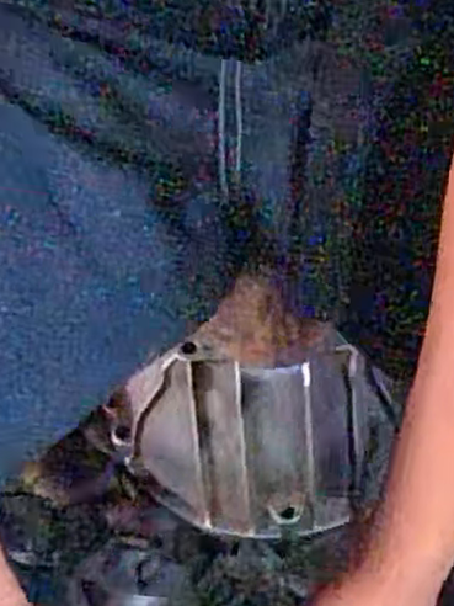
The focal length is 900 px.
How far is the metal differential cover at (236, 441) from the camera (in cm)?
76.2
